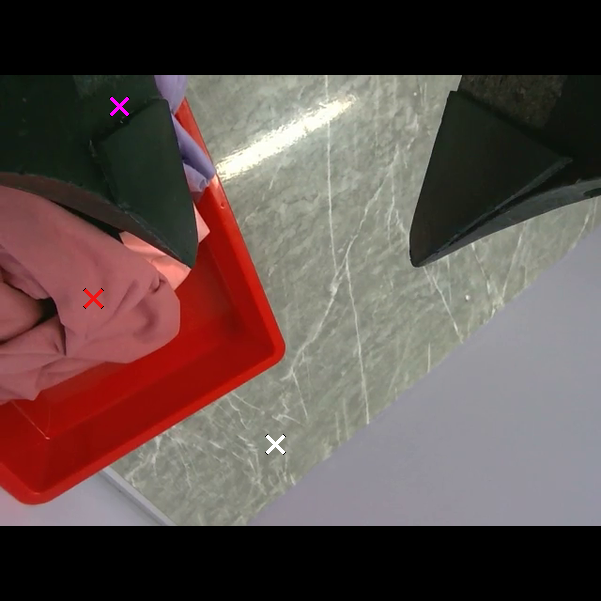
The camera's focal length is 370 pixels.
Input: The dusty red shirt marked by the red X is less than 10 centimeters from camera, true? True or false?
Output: false
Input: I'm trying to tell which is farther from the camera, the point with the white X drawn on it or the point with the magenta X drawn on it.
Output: point with the white X drawn on it
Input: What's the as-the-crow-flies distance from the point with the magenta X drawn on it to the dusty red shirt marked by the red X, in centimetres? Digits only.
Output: 20.6
